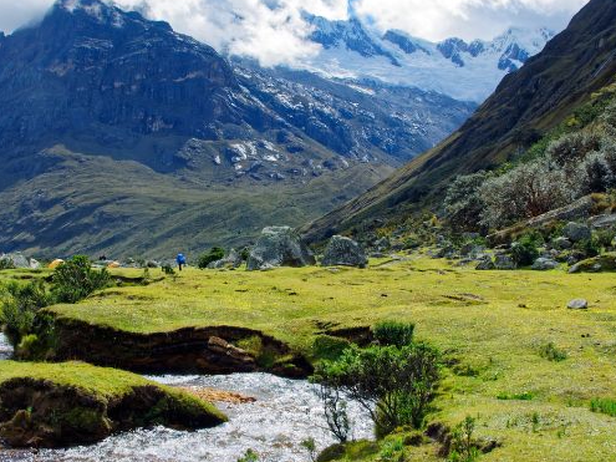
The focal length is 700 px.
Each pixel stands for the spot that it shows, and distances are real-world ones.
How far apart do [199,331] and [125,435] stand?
49.9 ft

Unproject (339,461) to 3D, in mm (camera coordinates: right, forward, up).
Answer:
(1070, 25513, -8247)

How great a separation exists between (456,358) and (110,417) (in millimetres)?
18138

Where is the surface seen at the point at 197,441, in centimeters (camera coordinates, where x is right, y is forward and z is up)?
(-541, 3391, -1019)

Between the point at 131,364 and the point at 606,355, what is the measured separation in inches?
1170

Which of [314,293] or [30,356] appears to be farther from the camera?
[314,293]

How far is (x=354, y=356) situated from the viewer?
2888 centimetres

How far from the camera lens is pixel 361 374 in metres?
28.8

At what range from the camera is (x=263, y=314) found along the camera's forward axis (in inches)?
2114

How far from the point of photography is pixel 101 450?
3270cm

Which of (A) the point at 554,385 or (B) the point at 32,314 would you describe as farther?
(B) the point at 32,314

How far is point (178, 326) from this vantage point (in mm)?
49468

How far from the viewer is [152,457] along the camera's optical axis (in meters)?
31.9

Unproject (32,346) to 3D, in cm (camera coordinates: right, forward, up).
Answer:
(-2074, 5143, -874)

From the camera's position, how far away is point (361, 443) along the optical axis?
89.1 feet

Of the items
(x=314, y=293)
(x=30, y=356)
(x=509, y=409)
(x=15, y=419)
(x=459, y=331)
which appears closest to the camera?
(x=509, y=409)

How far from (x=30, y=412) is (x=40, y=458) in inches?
139

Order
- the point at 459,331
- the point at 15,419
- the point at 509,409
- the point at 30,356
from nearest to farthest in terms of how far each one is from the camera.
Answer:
1. the point at 509,409
2. the point at 15,419
3. the point at 459,331
4. the point at 30,356

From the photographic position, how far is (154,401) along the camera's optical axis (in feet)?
121

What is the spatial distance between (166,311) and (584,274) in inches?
1505

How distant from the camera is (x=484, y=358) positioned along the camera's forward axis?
3661 cm

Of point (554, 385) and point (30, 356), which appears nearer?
point (554, 385)

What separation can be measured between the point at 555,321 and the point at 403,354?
16.9m
